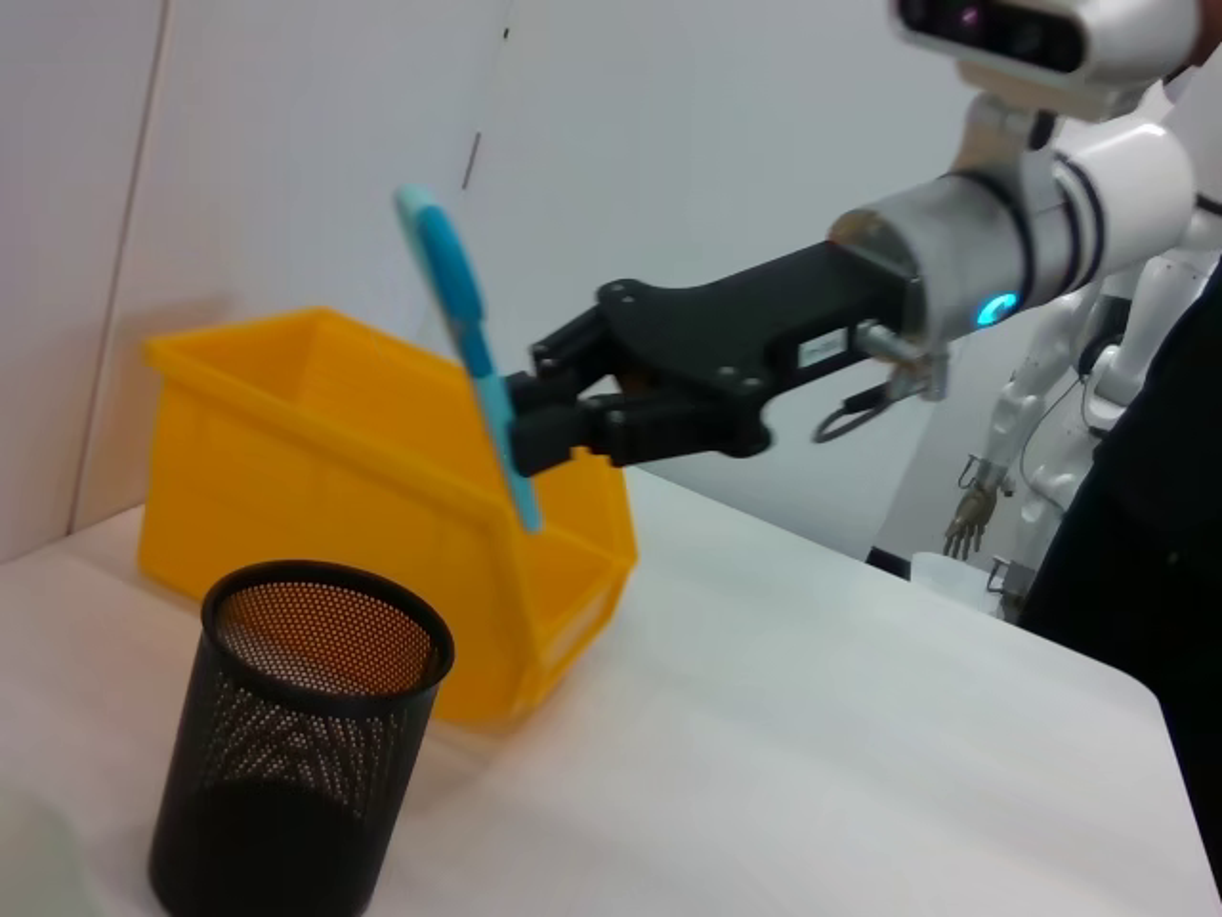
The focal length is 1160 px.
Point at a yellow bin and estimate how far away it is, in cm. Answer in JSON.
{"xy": [319, 440], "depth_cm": 49.5}
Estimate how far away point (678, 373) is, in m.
0.348
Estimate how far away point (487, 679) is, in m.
0.505
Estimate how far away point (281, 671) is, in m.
0.423
